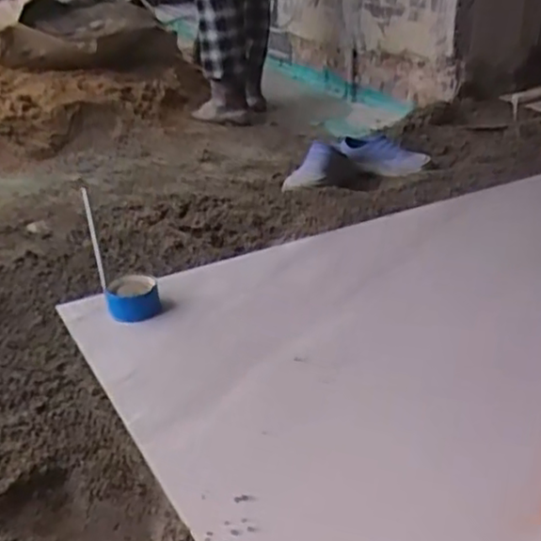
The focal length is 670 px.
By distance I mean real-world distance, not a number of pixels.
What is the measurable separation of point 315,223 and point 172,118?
0.991 metres

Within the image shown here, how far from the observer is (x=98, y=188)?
1676 mm

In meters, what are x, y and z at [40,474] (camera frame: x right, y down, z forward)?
(-0.249, 0.223, 0.728)

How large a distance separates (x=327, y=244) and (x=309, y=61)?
148.7 centimetres

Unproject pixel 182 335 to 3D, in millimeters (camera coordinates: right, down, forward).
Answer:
(-118, 90, 914)

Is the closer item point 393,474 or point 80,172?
point 393,474

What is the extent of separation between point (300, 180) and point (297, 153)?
0.372 m

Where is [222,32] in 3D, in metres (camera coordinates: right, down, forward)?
(-0.133, -0.677, 1.986)

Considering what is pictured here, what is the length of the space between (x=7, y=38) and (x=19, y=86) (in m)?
0.144

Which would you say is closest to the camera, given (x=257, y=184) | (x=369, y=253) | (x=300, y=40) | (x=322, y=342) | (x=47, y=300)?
(x=322, y=342)

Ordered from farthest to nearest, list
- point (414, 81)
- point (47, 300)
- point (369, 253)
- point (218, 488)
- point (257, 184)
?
point (414, 81) > point (257, 184) > point (369, 253) > point (47, 300) > point (218, 488)

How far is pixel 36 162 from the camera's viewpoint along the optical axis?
1.859 meters

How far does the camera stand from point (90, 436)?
0.786m

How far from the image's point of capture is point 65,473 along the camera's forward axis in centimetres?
74.0

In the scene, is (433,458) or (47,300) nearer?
(433,458)

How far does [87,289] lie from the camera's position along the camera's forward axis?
1.063 metres

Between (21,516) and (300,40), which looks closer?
(21,516)

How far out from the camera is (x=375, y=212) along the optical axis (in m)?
1.285

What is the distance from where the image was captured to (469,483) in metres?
0.688

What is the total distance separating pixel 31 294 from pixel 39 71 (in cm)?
123.0

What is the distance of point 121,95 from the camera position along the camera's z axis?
2.046m

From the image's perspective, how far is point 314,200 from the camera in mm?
1317

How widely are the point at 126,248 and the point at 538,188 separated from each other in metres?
0.838
